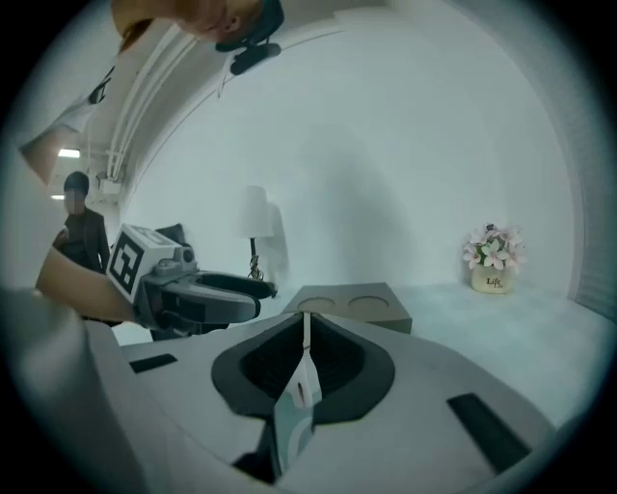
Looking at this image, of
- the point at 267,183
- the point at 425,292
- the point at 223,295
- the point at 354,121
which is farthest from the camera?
the point at 267,183

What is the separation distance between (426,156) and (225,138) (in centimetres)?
93.2

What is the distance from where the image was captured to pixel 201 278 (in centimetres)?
15.9

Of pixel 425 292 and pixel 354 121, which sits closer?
pixel 425 292

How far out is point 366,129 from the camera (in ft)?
1.331

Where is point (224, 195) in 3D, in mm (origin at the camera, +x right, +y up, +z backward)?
(-426, 244, -642)

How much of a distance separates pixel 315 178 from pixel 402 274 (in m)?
0.439

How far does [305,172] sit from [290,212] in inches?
6.25

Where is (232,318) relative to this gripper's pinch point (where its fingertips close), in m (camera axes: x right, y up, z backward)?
(-0.061, -0.012, -0.005)

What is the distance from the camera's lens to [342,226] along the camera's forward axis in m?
0.475

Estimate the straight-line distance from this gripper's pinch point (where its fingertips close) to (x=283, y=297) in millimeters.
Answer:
389

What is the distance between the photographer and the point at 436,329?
202 millimetres

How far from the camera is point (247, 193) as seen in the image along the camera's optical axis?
43.9 centimetres

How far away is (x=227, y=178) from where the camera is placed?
0.631 metres

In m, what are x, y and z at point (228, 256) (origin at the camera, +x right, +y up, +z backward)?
(-0.400, -0.056, -0.656)

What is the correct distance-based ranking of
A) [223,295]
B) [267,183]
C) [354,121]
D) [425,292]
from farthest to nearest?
[267,183] → [354,121] → [425,292] → [223,295]

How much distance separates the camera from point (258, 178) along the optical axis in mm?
566

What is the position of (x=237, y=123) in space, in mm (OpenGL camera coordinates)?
(-383, 642, -590)

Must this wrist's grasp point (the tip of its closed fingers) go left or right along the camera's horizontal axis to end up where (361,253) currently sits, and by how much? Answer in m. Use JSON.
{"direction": "right", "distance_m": 0.173}

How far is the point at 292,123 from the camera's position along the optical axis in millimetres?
491

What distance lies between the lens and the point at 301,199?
51.6cm

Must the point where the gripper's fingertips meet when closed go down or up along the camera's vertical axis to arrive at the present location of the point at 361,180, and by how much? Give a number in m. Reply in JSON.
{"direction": "up", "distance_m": 0.261}

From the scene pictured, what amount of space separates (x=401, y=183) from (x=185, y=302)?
0.553 metres

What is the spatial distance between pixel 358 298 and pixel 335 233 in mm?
241

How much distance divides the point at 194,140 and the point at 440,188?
141.8 centimetres

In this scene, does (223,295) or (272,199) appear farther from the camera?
(272,199)
